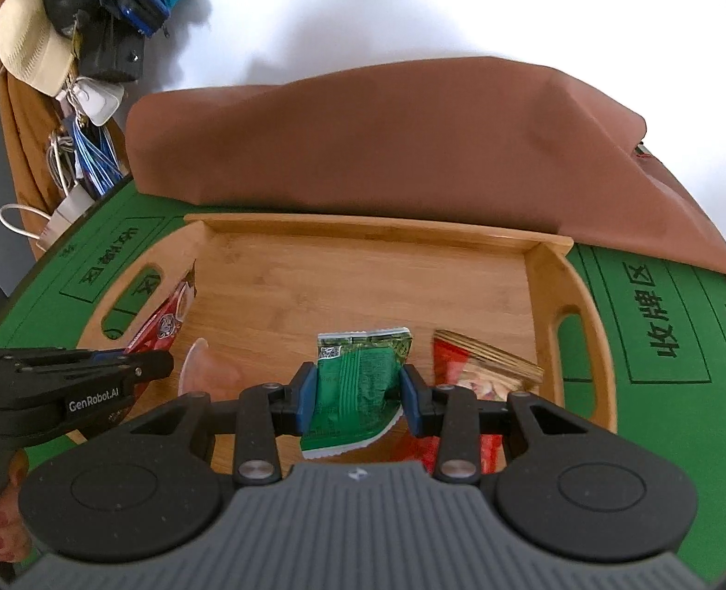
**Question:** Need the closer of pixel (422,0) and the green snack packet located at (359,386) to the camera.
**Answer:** The green snack packet located at (359,386)

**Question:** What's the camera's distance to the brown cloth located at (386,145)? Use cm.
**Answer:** 32.9 cm

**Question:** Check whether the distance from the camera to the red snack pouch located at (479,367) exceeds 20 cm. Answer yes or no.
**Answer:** No

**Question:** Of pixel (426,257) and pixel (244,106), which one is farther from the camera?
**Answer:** Pixel (244,106)

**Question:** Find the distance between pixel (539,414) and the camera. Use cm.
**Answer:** 8.0 cm

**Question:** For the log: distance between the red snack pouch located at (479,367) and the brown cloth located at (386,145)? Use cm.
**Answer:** 26.7 cm

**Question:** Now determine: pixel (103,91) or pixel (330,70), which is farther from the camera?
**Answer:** Pixel (330,70)

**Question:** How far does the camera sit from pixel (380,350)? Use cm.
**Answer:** 14.8 cm

